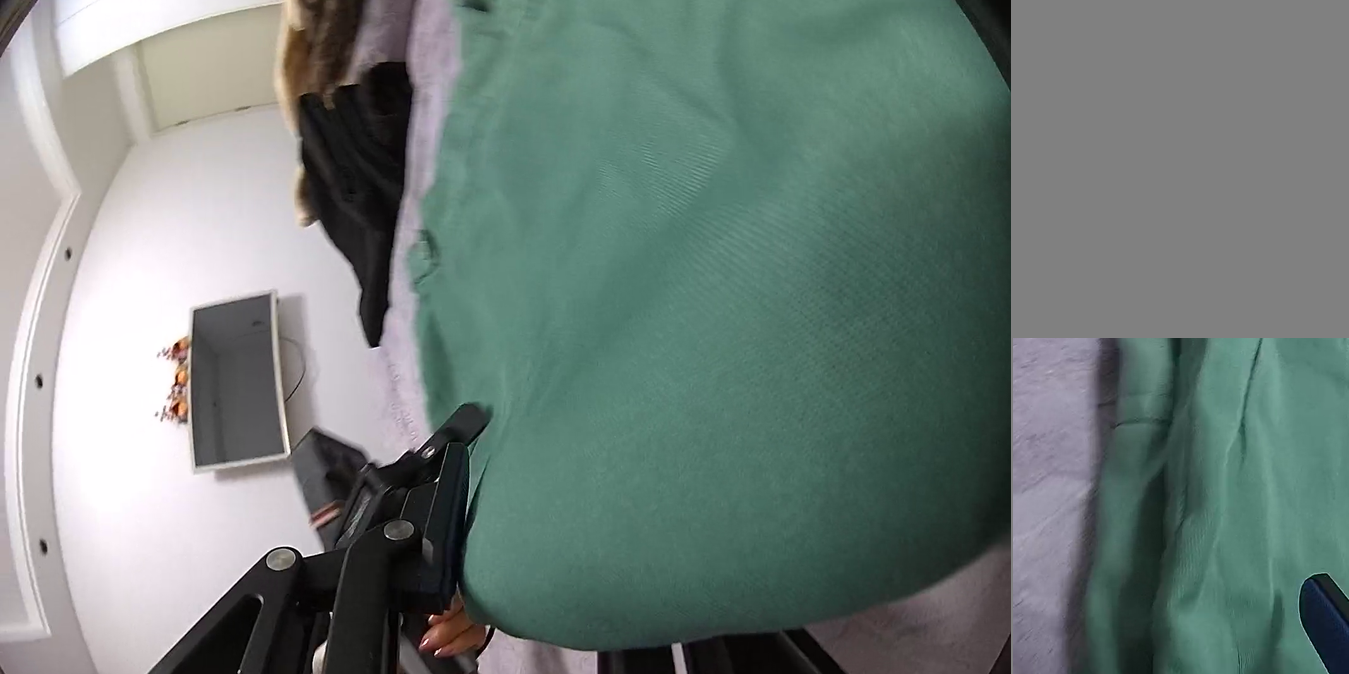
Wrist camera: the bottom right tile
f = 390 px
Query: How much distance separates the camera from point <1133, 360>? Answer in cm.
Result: 10.5cm.
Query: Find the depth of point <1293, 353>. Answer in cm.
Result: 14.4cm.
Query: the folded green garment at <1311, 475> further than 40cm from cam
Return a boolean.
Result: False
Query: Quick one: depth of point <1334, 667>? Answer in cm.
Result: 9.0cm.
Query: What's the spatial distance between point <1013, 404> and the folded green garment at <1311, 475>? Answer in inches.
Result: 4.3in.
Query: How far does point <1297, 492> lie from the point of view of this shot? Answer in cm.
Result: 13.8cm.
